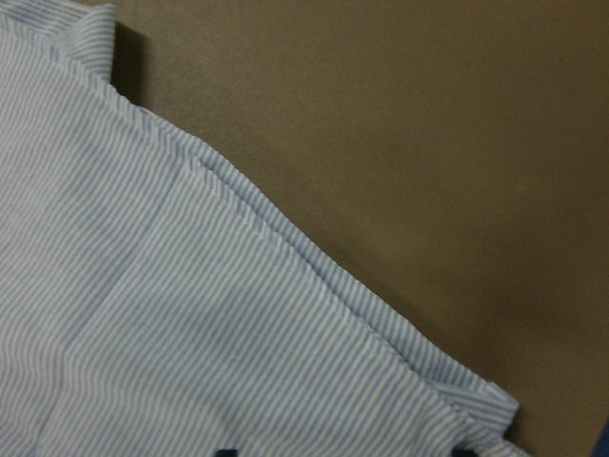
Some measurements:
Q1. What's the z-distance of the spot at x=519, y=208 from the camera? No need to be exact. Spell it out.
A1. Six inches.

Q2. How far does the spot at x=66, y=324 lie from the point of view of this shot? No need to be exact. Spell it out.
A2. Six inches.

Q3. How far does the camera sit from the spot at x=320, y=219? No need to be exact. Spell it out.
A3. Seven inches.

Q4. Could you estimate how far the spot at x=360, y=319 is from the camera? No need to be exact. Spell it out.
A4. Six inches.

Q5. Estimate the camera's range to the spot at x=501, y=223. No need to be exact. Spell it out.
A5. Six inches.

